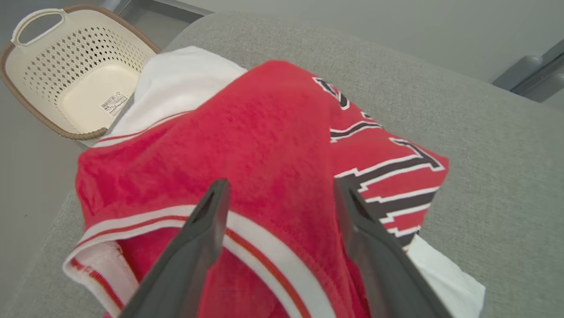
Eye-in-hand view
(1) Depth reading at point (455,258)? (Unit: inches) Reply in plain English.
Solution: It's about 7.4 inches away.
(2) Is point (509,288) more than 15 inches from where the picture was taken? Answer yes or no.
Solution: No
(3) At what distance from the camera does point (498,119) appear? (Unit: inches) Reply in plain English.
Solution: 10.4 inches, roughly.
(4) What's the spatial distance between point (513,180) and point (509,288)? (Unit: inches) Reply in plain English.
Solution: Around 3.9 inches, point to point.
(5) Can you tell how far point (513,180) is from the camera? (Unit: inches) Reply in plain English.
Solution: About 9.0 inches from the camera.
